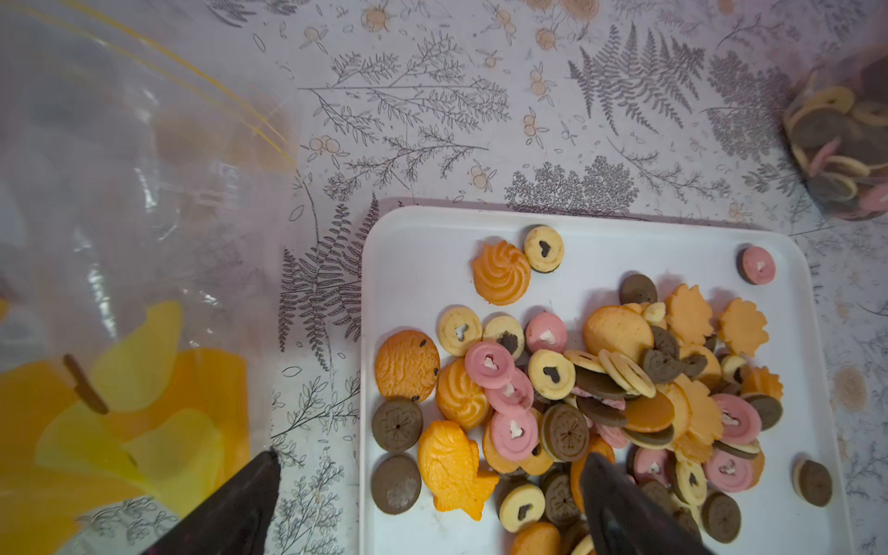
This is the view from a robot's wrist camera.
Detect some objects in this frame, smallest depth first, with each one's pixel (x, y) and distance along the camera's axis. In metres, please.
orange fish-shaped cookie: [448, 461], 0.177 m
brown round cookie: [396, 483], 0.180 m
brown round cookie: [397, 425], 0.183 m
pink round cookie: [515, 437], 0.186 m
pink round cookie: [516, 397], 0.187 m
brown round cookie: [565, 433], 0.187 m
orange swirl cookie: [460, 400], 0.189 m
pink round cookie: [489, 364], 0.191 m
white plastic tray: [416, 260], 0.203 m
orange swirl cookie: [502, 273], 0.204 m
pink round cookie: [742, 423], 0.208 m
pink round cookie: [546, 330], 0.213 m
brown round cookie: [721, 515], 0.222 m
pink round cookie: [728, 473], 0.224 m
orange flower-shaped cookie: [755, 380], 0.232 m
orange flower-shaped cookie: [688, 316], 0.234 m
brown round cookie: [638, 288], 0.236 m
orange flower-shaped cookie: [743, 325], 0.242 m
pink round cookie: [758, 266], 0.260 m

